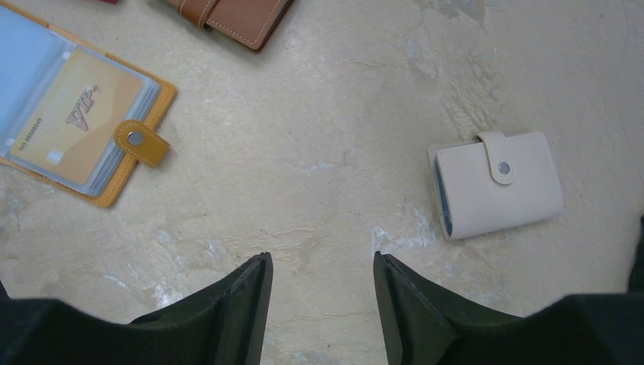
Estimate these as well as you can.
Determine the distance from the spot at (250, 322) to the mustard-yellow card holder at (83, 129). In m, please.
0.212 meters
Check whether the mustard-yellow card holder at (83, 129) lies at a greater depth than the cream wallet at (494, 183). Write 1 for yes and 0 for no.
0
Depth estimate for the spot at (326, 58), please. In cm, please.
27.6 centimeters
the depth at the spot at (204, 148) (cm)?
25.3 centimeters
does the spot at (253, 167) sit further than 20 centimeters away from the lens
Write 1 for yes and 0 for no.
1
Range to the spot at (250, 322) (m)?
0.101 meters
